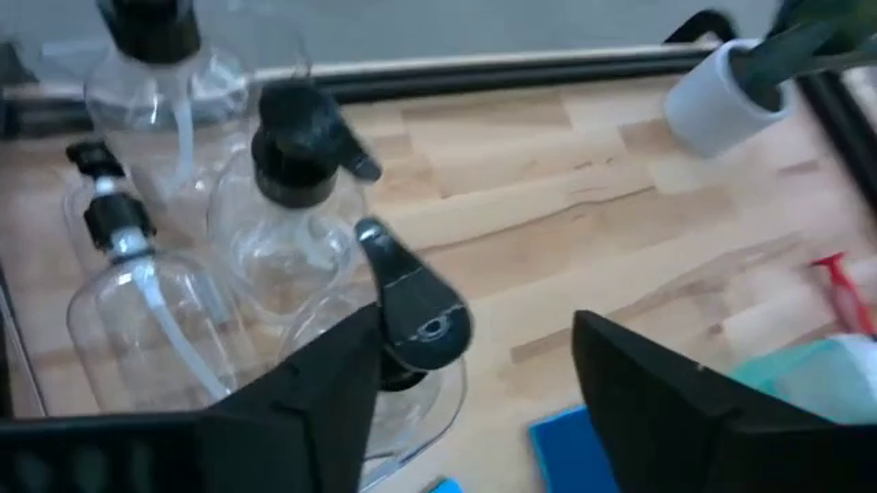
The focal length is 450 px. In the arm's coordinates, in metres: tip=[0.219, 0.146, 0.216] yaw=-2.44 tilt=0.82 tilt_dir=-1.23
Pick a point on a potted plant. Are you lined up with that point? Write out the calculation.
Potted plant: pixel (732, 96)
Going straight down, the gripper lands at: (343, 399)
Offset right in the picture ≈ 0.325 m
Offset up in the picture ≈ 0.276 m
Picture right, in the arm's axes = (cos(yaw), sin(yaw)) = (cos(-2.44), sin(-2.44)) = (-0.764, -0.645)
Picture up, in the arm's axes = (-sin(yaw), cos(yaw)) = (0.645, -0.764)
Move = offset right * picture right + offset up * picture up = 0.325 * (-0.764, -0.645) + 0.276 * (0.645, -0.764) = (-0.070, -0.420) m
Goal = tip + move = (0.219, 0.146) + (-0.070, -0.420) = (0.149, -0.274) m
Distance to move = sqrt((-0.070)^2 + (-0.420)^2) = 0.426 m
Lined up (within 0.02 m)? 0.426 >= 0.02, so no
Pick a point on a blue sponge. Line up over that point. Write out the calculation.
Blue sponge: pixel (570, 456)
Going straight down, the gripper lands at: (343, 399)
Offset right in the picture ≈ 0.163 m
Offset up in the picture ≈ -0.035 m
Picture right, in the arm's axes = (cos(yaw), sin(yaw)) = (cos(-2.44), sin(-2.44)) = (-0.764, -0.645)
Picture up, in the arm's axes = (-sin(yaw), cos(yaw)) = (0.645, -0.764)
Move = offset right * picture right + offset up * picture up = 0.163 * (-0.764, -0.645) + (-0.035) * (0.645, -0.764) = (-0.147, -0.078) m
Goal = tip + move = (0.219, 0.146) + (-0.147, -0.078) = (0.072, 0.068) m
Distance to move = sqrt((-0.147)^2 + (-0.078)^2) = 0.166 m
Lined up before moving (within 0.02 m)? 0.166 >= 0.02, so no
